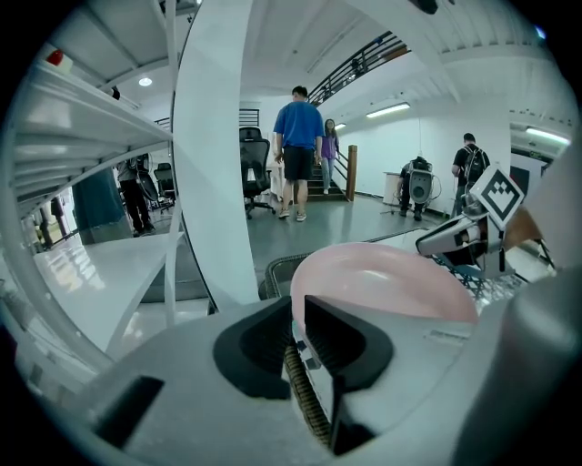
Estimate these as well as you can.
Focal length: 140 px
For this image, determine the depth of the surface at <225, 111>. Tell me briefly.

337 mm from the camera.

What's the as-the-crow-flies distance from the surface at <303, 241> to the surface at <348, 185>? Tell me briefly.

Just about 2123 mm.

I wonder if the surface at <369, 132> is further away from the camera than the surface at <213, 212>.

yes

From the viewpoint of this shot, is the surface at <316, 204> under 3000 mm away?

yes

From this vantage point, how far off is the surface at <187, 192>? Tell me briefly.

Looks like 355 mm.

